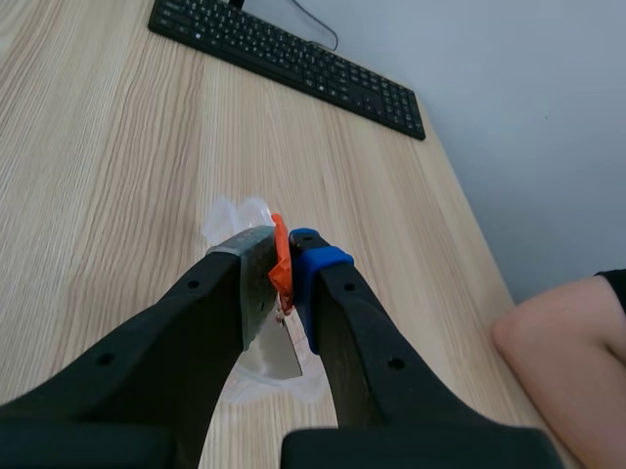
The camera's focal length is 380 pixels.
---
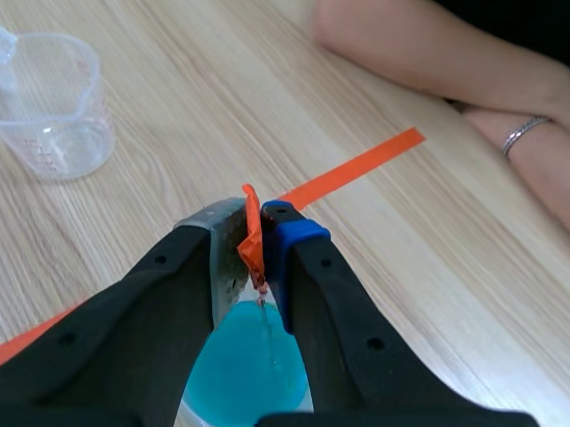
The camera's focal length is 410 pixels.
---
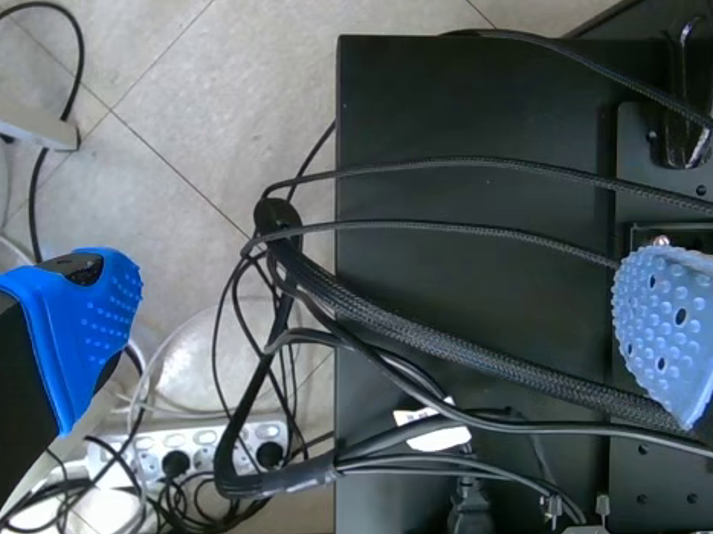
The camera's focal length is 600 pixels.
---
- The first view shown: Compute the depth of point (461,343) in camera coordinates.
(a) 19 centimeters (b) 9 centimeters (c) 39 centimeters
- (c)
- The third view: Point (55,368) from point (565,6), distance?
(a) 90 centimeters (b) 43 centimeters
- (a)
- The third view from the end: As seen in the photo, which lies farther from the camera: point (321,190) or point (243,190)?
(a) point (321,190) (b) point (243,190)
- (a)
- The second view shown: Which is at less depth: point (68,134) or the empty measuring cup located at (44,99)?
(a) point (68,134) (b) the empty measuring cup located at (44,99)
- (a)
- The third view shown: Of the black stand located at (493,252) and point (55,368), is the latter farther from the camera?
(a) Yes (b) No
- (b)
